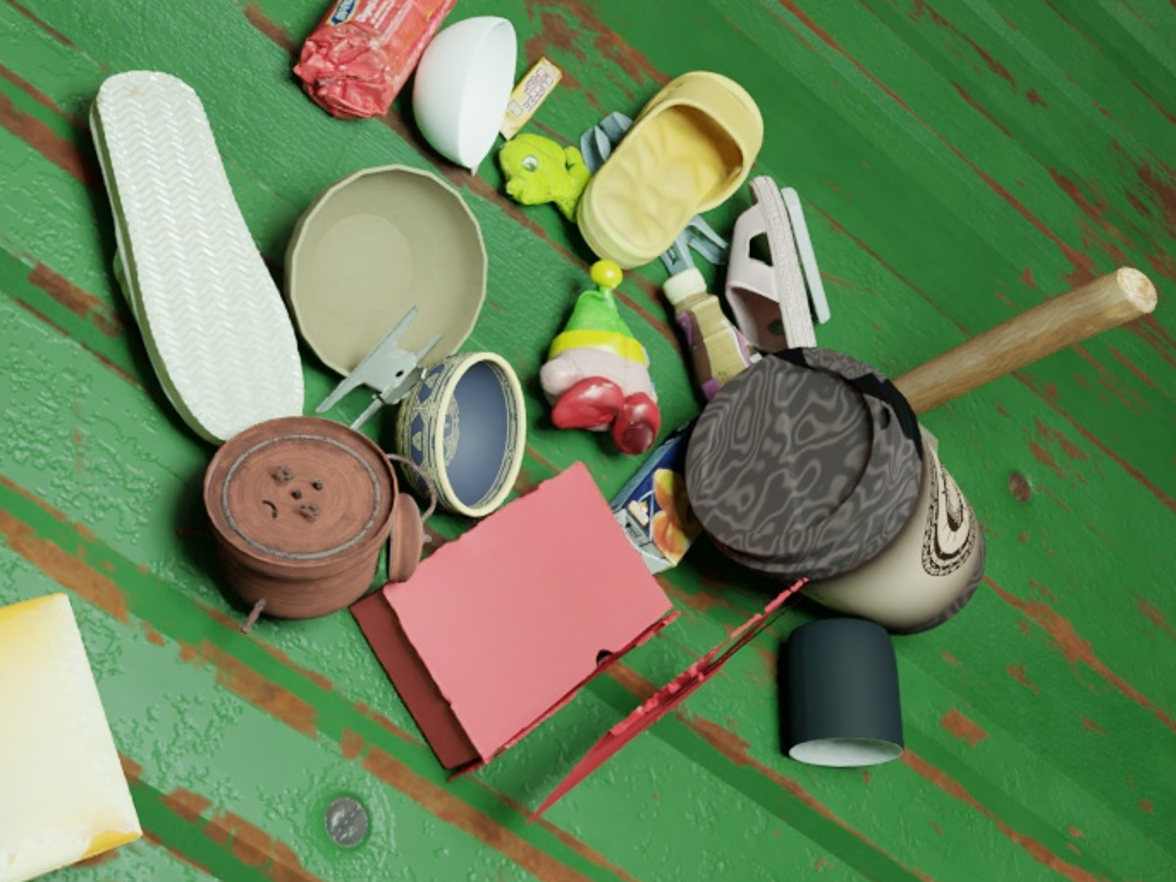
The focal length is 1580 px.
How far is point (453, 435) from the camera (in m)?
1.064
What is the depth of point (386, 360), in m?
1.042
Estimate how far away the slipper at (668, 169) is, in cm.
129.2
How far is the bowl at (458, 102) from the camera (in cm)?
120.8
